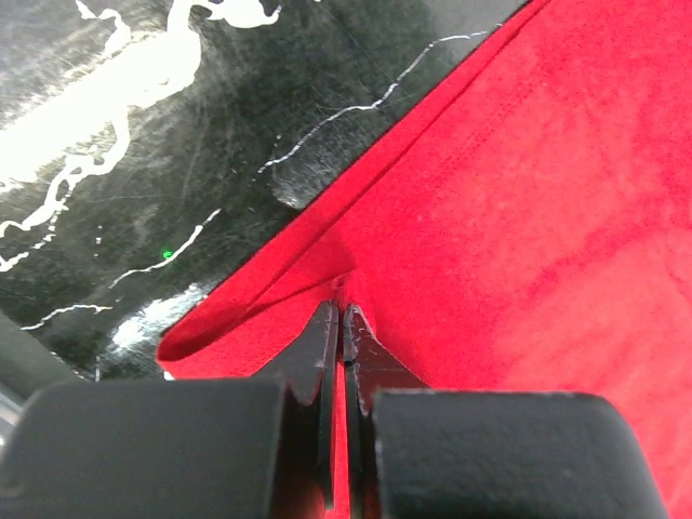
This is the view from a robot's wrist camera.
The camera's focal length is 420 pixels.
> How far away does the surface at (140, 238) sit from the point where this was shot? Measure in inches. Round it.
Depth: 7in.
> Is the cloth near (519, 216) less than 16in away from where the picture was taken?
yep
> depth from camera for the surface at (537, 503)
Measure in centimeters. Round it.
I'd say 3cm.
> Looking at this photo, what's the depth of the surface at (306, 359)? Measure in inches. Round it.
Approximately 4in.
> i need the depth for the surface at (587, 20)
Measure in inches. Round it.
Roughly 7in from the viewpoint.
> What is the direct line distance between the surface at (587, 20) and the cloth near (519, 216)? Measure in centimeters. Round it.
The distance is about 9cm.
